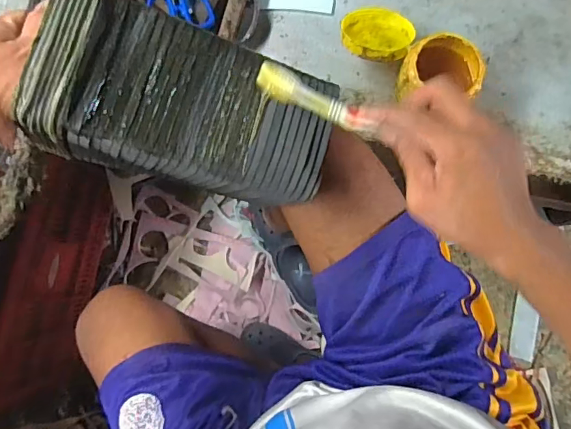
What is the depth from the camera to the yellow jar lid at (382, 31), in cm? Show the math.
Opposite edges: (340, 34), (416, 34)
Physical size parallel to the image plane ≈ 9.6 cm
Size in pixels = 416 − 340 = 76 px
Focal length ≈ 470 px
Depth = focal length × physical size ÷ size in pixels = 470 × 9.6 ÷ 76 = 59.4 cm
